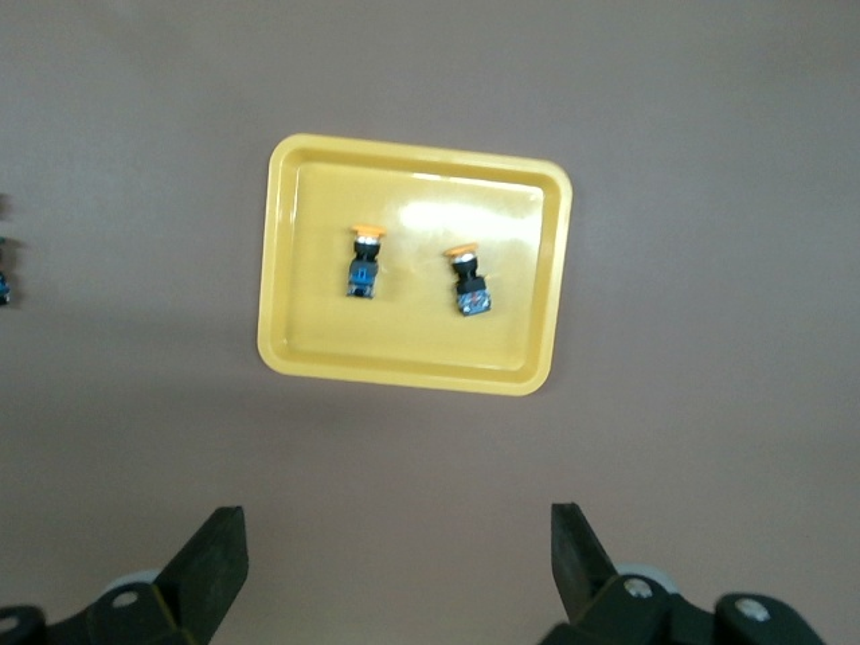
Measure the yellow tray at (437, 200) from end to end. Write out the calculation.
Actual size: about 33.0 cm
Edge pixels: (263, 250), (559, 282)
Apparent size = sqrt((559 - 263)^2 + (282 - 250)^2) = 298 px
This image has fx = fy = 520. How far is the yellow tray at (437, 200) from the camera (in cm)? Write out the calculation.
Distance from the camera = focal length * actual size / apparent size = 520 * 33.0 / 298 = 57.6 cm
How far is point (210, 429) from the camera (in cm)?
62.1
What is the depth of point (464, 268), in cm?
57.4
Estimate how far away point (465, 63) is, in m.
0.577
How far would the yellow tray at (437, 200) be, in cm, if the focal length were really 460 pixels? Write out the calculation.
Distance from the camera = focal length * actual size / apparent size = 460 * 33.0 / 298 = 50.9 cm
